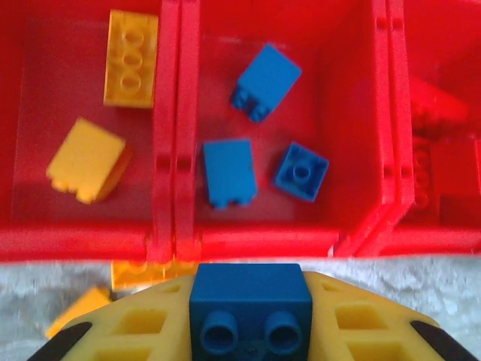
Input: which one is more distant the blue brick @ x=299, y=177 or the blue lego @ x=251, y=310
Output: It's the blue brick.
Input: I want to know how far the yellow lego @ x=89, y=163 is from the camera.
Output: About 17.6 cm from the camera.
Input: Grasp planning: width of the blue brick @ x=299, y=177?
Output: Probably around 3.2 cm.
Input: Jaw opening for the yellow lego @ x=89, y=163?
Output: 4.0 cm
